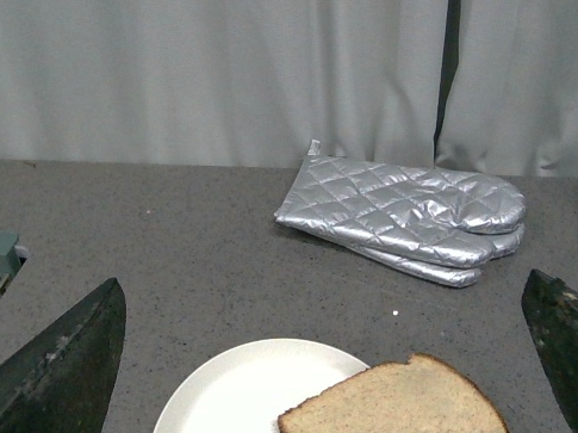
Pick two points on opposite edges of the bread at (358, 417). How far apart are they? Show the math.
Actual size ≈ 15.3 cm
Edges: (279, 417), (502, 417)
Size in the image = 502 − 279 = 223 px
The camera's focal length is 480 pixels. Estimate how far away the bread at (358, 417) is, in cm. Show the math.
Depth = focal length × actual size ÷ size in the image = 480 × 15.3 ÷ 223 = 32.9 cm
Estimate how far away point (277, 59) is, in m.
0.570
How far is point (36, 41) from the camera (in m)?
0.571
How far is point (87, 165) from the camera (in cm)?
64.5
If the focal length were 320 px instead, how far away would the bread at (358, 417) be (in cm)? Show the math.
Depth = focal length × actual size ÷ size in the image = 320 × 15.3 ÷ 223 = 22.0 cm
